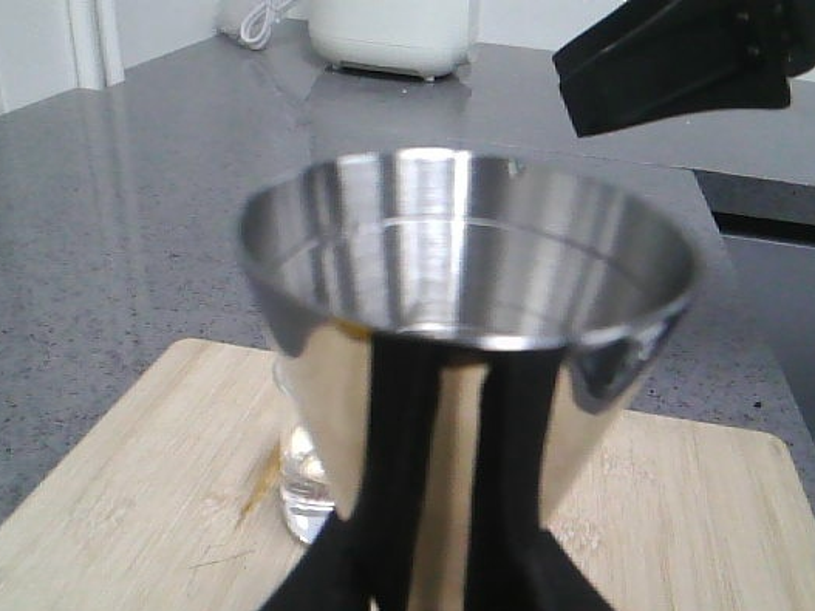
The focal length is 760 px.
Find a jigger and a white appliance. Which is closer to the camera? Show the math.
Jigger: pixel (467, 308), depth: about 10.9 cm
White appliance: pixel (405, 37), depth: about 91.9 cm
Comparison: 10.9 < 91.9
Answer: jigger
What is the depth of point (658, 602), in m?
0.251
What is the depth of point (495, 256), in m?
0.106
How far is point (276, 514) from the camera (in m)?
0.268
